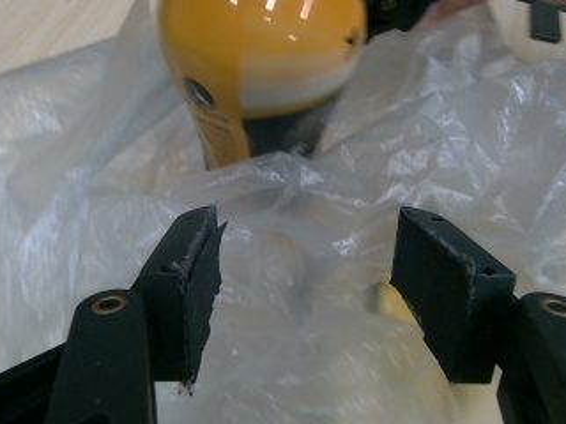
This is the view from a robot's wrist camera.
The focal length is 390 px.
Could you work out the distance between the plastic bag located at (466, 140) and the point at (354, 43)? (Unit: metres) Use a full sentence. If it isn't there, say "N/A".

Taking depth into account, the plastic bag located at (466, 140) and the point at (354, 43) are 0.154 metres apart.

